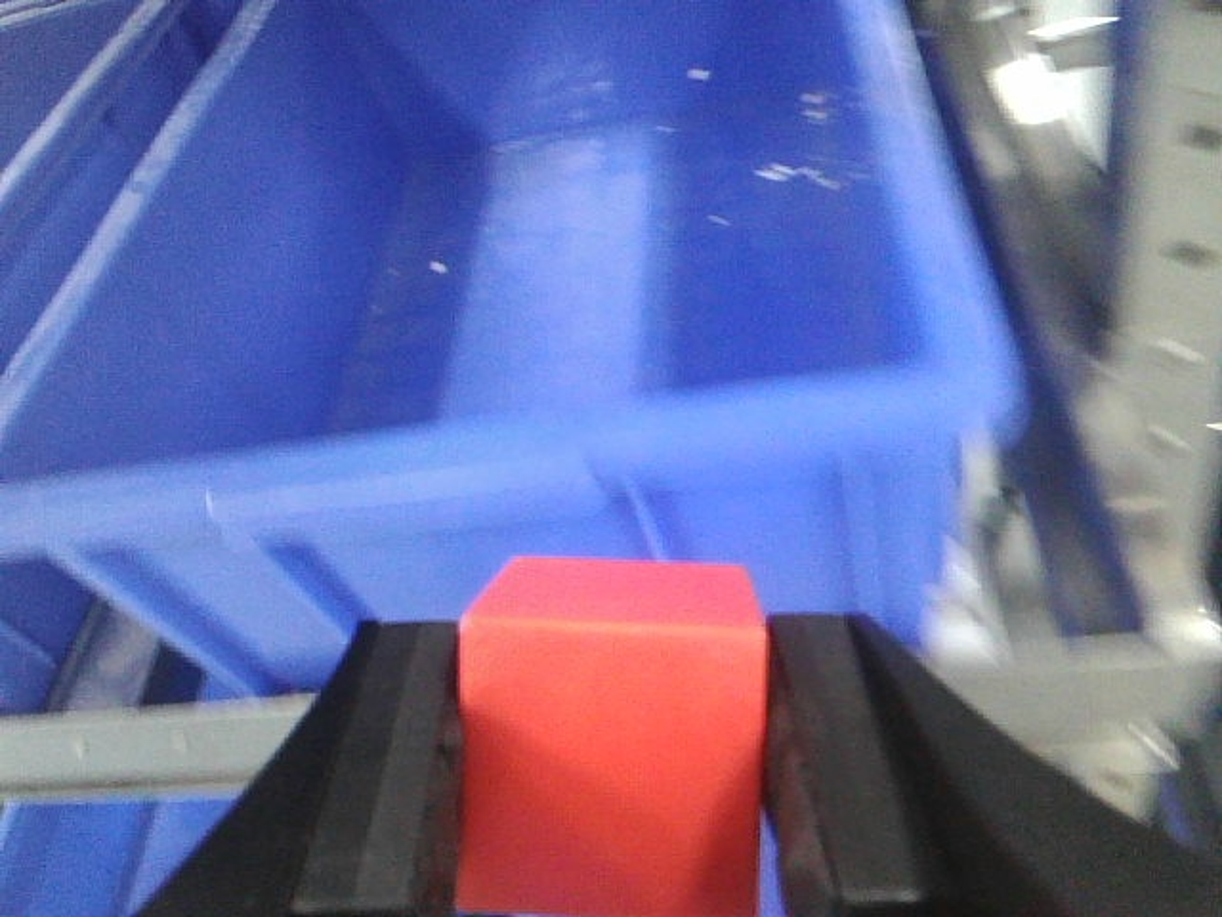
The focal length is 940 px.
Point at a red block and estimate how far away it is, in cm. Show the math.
Position in the image: (613, 677)
Endpoints: (464, 734), (763, 744)
Apparent span = sqrt((763 - 464)**2 + (744 - 734)**2) = 299 px
Real span ~ 3.2 cm
Depth = focal length * real span / apparent span = 940 * 3.2 / 299 = 10.1 cm
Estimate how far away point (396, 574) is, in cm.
35.3
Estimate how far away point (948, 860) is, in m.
0.075
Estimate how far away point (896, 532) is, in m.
0.314
